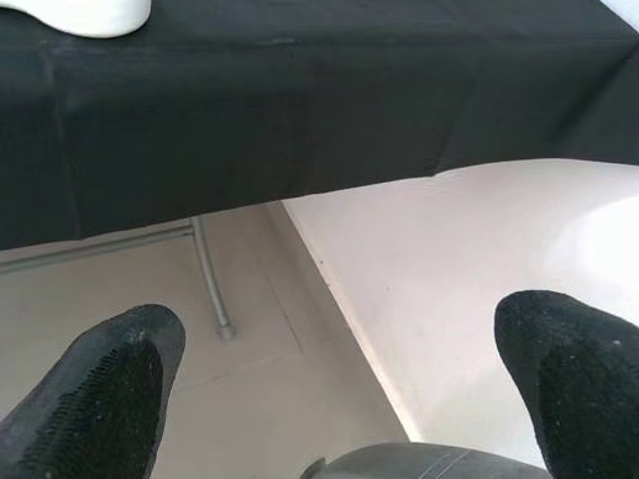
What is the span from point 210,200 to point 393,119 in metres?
0.150

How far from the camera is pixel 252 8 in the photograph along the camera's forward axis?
33.0cm

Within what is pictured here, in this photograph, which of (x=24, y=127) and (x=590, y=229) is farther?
(x=590, y=229)

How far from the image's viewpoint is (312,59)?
327 millimetres

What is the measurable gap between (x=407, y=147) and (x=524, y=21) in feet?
0.472

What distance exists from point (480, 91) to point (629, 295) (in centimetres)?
28.4

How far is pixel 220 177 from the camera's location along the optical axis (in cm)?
35.2

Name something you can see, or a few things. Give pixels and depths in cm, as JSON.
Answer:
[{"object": "black cloth", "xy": [281, 84], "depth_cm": 32.2}]

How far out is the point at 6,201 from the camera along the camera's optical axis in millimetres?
287

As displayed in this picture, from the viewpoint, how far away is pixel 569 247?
57.2 centimetres

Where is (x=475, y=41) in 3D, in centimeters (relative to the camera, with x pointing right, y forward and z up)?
(11.7, 38.7, 14.8)

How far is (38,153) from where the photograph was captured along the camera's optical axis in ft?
0.890

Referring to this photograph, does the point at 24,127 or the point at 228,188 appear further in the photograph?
the point at 228,188

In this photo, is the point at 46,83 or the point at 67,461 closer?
the point at 67,461

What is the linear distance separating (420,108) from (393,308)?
0.540 metres

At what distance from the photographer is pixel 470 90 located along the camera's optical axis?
0.404 metres

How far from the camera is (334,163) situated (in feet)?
1.295

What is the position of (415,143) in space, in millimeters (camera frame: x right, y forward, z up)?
(79, 422, 78)
